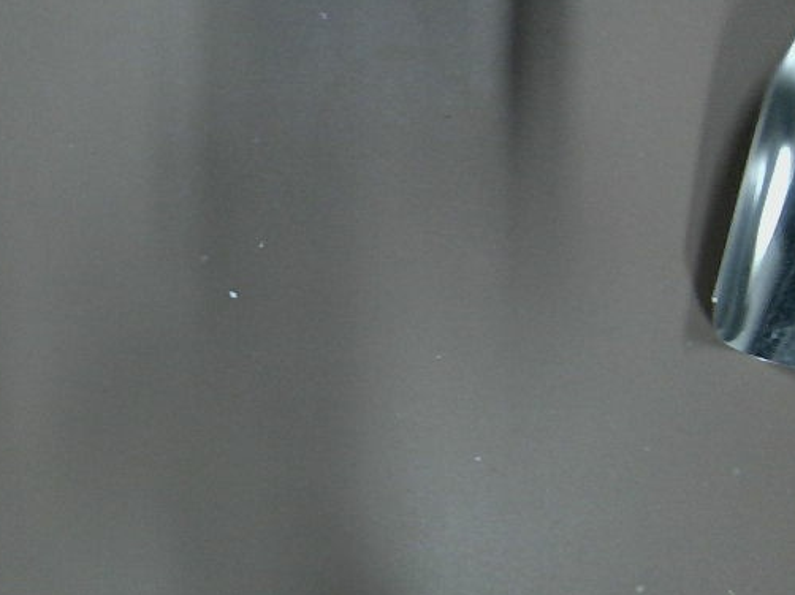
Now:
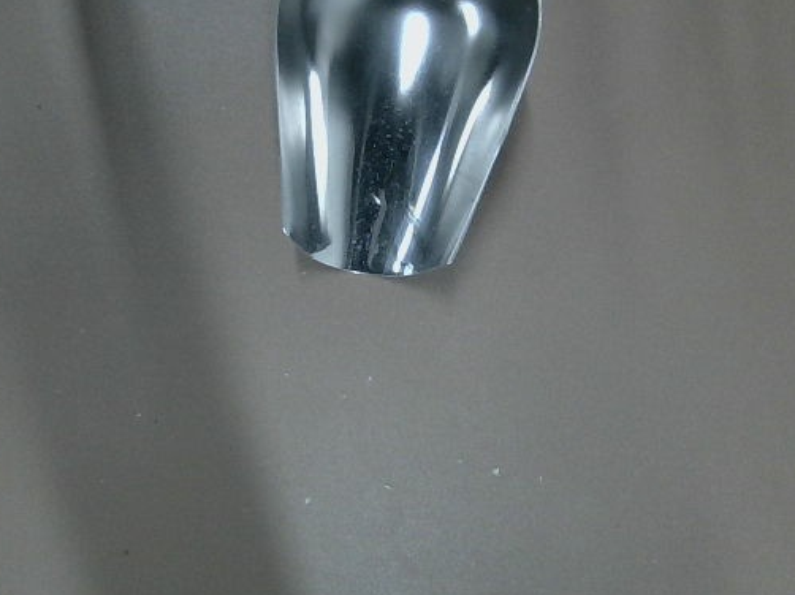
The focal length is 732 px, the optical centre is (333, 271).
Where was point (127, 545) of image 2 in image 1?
out of view
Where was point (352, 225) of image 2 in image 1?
[766, 316]
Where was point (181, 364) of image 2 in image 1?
[534, 417]
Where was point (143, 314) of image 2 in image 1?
[506, 355]
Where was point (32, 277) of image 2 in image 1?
[399, 292]
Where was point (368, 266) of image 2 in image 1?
[770, 357]
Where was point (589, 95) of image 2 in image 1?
out of view
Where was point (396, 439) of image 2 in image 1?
[748, 547]
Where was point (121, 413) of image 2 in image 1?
[457, 454]
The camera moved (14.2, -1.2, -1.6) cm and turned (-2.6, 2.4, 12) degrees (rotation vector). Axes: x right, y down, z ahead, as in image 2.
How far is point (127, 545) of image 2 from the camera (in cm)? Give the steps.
Same point in image 1: out of view, so can't triangulate
Depth by eye ≈ 32.0 cm
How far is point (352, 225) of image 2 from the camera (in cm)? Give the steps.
Same point in image 1: (766, 316)
Lens distortion: small
Without the rotation = (766, 316) rotated by (2.6, -2.4, -12) degrees = (723, 197)
Shift in x = 723 − 352 = 371 px
Pixels from centre = 723 − 333 = 390 px
Depth = (focal length × move right − pixels from centre × move ahead) / shift = (732 × 14.2 − 390 × (-1.6)) / 371 = (10394.4 − (-624)) / 371 = 11018.4 / 371 = 29.7 cm
